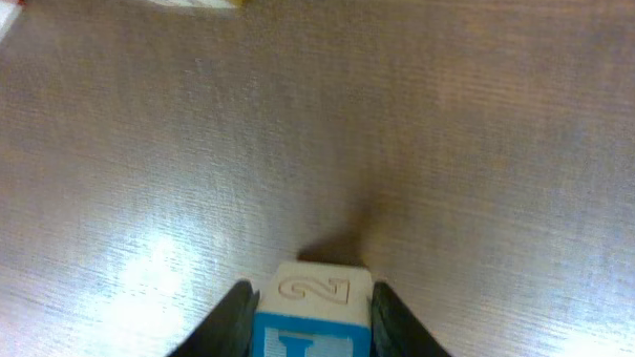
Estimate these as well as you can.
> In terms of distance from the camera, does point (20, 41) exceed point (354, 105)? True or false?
True
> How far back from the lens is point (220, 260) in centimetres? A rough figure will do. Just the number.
13
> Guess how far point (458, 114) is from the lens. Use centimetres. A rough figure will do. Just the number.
10
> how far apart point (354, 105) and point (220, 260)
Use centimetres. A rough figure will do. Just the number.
8
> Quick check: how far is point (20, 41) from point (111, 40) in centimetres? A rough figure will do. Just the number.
5
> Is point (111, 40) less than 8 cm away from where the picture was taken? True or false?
False
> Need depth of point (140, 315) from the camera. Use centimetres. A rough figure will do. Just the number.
15
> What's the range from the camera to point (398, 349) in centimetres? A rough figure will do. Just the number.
7
